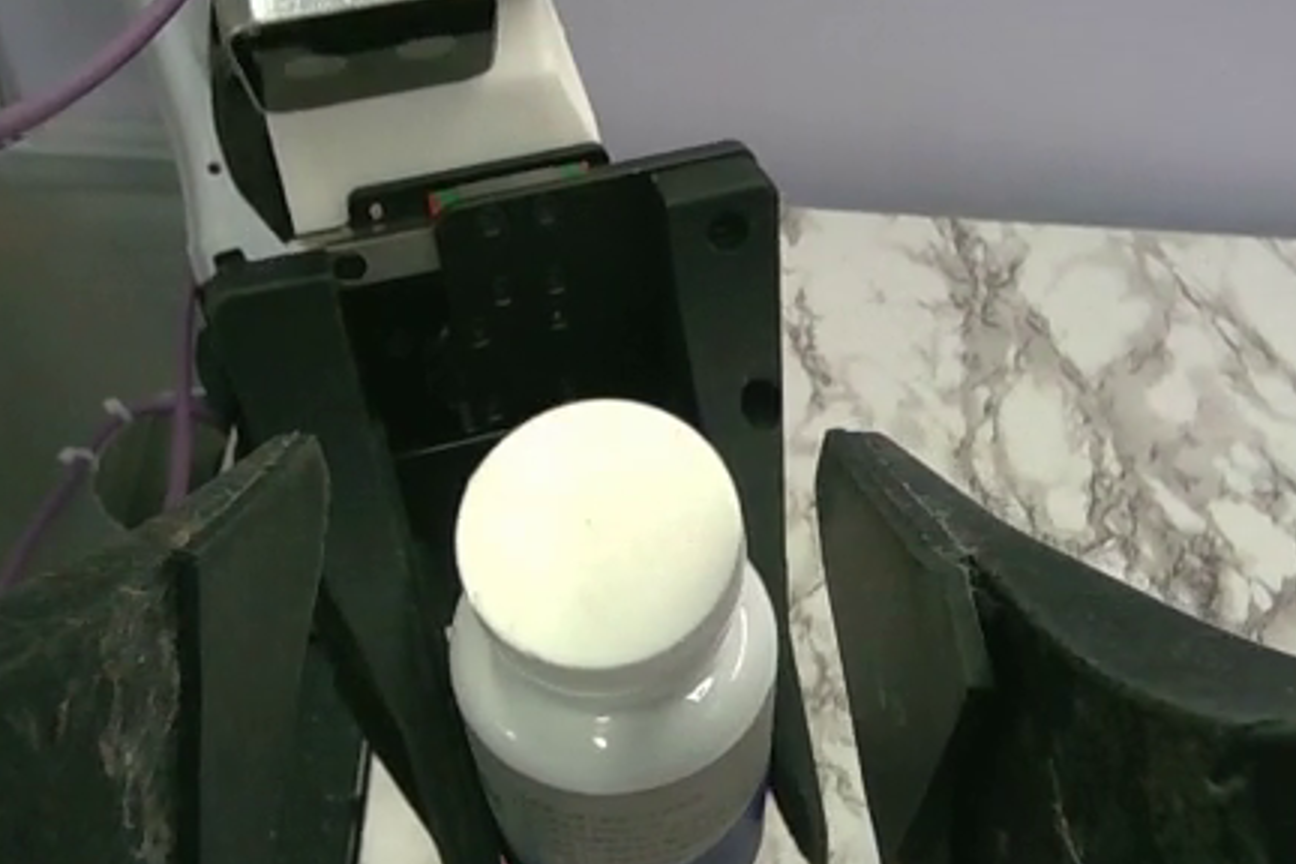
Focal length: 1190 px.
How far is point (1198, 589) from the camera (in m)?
0.60
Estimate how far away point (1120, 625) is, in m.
0.08
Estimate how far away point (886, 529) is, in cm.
11.2
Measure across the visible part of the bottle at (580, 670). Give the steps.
Real size: about 4.8 cm
Opposite edges: (451, 670), (775, 670)
Size in the image = 775 - 451 = 324 px
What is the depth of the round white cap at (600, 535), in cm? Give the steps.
Real size: about 3.8 cm
Opposite edges: (457, 535), (742, 535)
Size in the image = 742 - 457 = 285 px
Distance from the camera = focal length * real size / size in the image = 1190 * 3.8 / 285 = 15.9 cm
